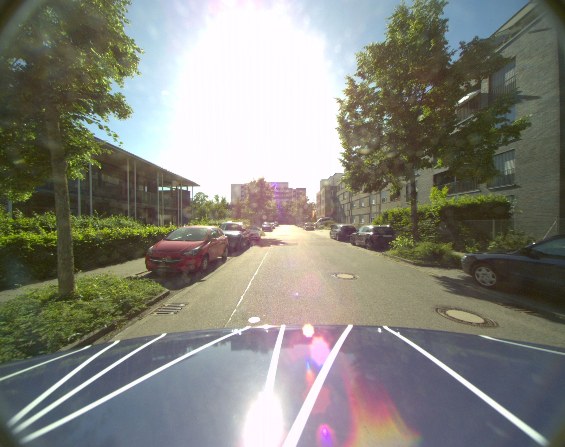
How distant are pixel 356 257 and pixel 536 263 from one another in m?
6.31

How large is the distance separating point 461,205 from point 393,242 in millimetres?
4212

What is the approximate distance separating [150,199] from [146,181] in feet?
16.4

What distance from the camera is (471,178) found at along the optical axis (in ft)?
20.6

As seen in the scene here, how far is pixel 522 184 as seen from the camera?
1205 cm

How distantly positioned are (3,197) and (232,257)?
7.18 meters

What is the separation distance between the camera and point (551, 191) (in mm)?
10800

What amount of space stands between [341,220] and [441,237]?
4281 centimetres

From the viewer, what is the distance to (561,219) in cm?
1053

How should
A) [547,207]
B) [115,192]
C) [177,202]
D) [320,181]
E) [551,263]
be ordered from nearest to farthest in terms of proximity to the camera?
[551,263] < [547,207] < [115,192] < [177,202] < [320,181]

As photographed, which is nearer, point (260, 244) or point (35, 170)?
point (35, 170)

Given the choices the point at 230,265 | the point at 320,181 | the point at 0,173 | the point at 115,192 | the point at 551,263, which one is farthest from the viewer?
the point at 320,181

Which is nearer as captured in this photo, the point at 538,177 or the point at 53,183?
the point at 53,183

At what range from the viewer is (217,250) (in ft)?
24.9

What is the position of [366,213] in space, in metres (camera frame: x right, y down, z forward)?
(15.16, -2.23, 36.34)

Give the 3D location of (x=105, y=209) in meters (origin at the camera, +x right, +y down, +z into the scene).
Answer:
(-18.37, -1.70, 20.43)

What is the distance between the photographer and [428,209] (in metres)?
11.9

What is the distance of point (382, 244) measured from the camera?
10.9m

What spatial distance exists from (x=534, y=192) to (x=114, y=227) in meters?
24.8

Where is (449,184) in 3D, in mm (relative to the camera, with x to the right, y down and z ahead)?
(14743, -3653, 17653)

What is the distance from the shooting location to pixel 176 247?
6.19m

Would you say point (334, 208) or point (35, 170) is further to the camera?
point (334, 208)

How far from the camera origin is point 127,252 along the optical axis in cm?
808
